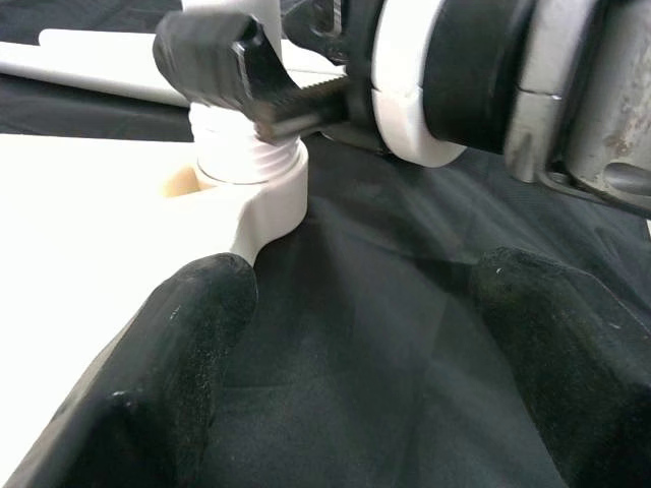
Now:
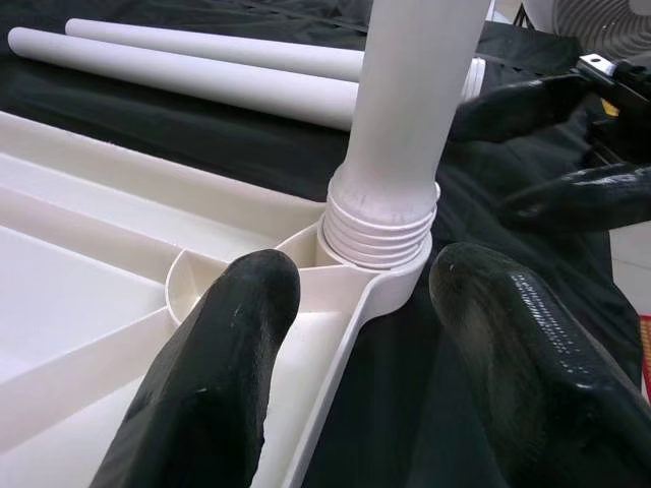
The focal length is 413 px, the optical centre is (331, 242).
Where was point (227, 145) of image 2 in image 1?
hidden
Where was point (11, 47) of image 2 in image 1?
out of view
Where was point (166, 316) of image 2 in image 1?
hidden
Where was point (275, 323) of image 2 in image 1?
on the gripper
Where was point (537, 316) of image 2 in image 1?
on the gripper
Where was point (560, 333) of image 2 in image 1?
on the gripper
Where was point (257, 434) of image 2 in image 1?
on the gripper
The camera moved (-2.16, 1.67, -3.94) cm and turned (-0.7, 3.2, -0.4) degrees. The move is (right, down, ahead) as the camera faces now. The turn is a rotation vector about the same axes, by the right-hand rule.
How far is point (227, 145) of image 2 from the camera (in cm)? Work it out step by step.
Same point in image 1: hidden, so can't triangulate
Depth by eye ≈ 26.9 cm
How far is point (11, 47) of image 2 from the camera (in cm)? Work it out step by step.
Same point in image 1: out of view, so can't triangulate
Depth by eye ≈ 31.1 cm
